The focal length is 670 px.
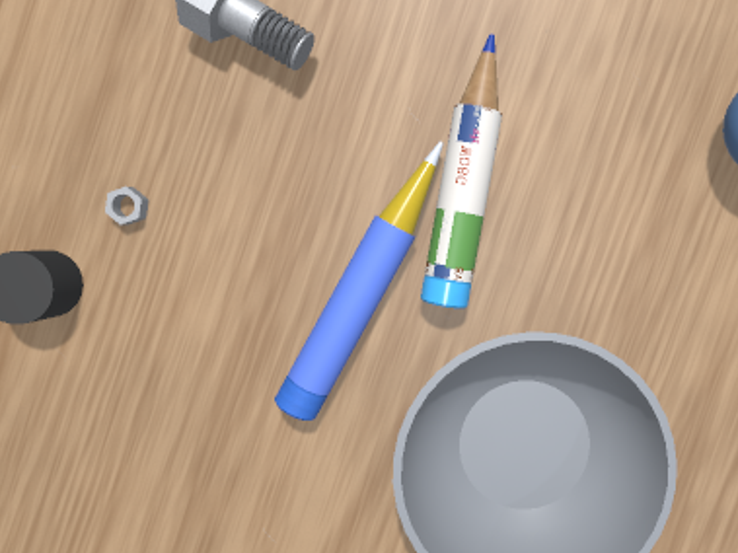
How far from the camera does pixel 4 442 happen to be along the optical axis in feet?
0.944

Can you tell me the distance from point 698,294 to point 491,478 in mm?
111

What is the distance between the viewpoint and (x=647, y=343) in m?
0.256

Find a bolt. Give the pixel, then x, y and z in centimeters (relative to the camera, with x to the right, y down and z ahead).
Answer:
(230, 8), at (-4.8, -9.5, 24.6)

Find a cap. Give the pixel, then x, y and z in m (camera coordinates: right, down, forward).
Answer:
(30, 285), at (-0.120, 0.003, 0.260)

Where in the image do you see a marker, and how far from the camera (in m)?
[355, 296], 0.251 m

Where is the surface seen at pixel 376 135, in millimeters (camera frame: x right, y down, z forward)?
(4, -55, 263)

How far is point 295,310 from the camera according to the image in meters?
0.271

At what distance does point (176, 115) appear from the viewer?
27.1cm

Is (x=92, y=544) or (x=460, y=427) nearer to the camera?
(x=460, y=427)

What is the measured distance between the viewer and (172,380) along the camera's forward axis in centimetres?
27.9

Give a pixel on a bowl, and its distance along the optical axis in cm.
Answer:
[534,472], 26.1 cm

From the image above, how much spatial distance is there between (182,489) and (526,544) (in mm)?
139

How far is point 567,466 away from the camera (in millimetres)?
259

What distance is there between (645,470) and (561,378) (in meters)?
0.045

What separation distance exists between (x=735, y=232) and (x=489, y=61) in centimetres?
11.9

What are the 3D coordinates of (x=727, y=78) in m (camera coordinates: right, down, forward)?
(0.141, -0.078, 0.246)

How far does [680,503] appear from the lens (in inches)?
10.20

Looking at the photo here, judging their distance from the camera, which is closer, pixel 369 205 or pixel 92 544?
pixel 369 205

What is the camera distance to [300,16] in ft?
0.864
